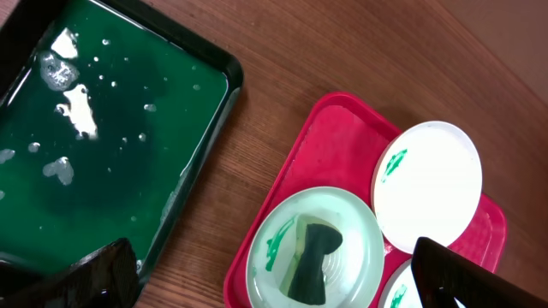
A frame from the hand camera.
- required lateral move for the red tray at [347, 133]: right
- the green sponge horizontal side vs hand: right
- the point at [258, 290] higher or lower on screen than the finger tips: lower
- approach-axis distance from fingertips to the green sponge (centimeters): 17.7
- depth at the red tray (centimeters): 36.3
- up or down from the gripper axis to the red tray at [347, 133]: down
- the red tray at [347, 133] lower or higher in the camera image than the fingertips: higher
